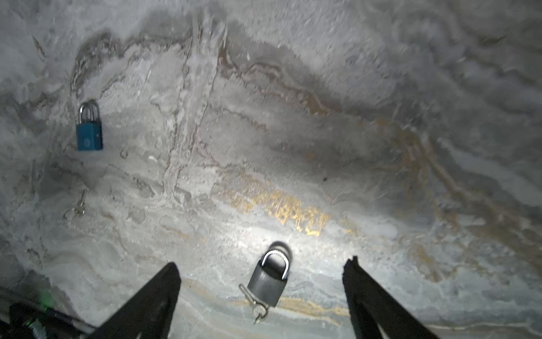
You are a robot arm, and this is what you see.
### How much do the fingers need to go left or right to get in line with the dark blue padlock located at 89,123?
left 0.228 m

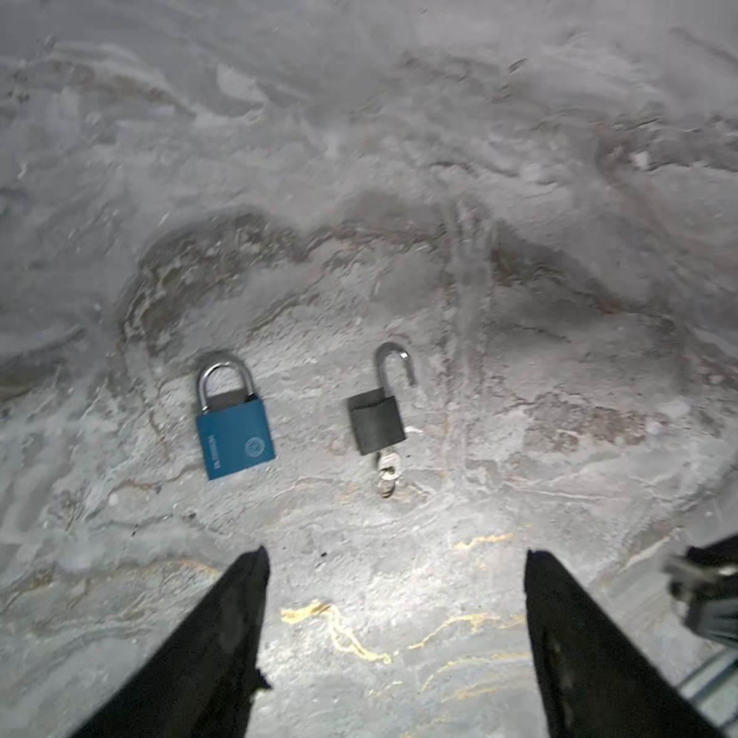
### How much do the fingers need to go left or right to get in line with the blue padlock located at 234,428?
left 0.091 m

